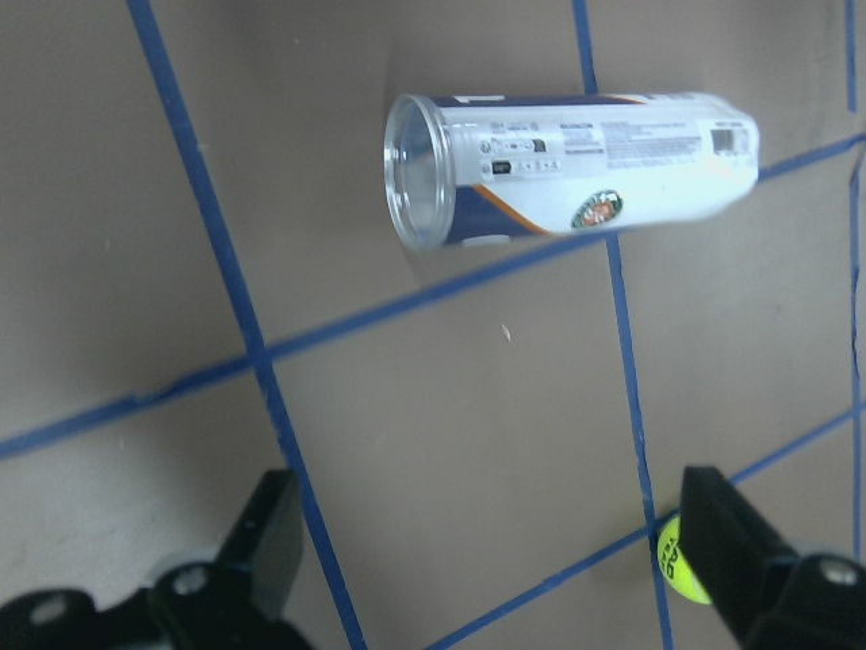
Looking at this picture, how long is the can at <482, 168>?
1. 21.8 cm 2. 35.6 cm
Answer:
1. 21.8 cm
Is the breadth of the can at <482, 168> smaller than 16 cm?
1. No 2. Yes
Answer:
2. Yes
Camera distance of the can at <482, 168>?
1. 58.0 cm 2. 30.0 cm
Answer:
2. 30.0 cm
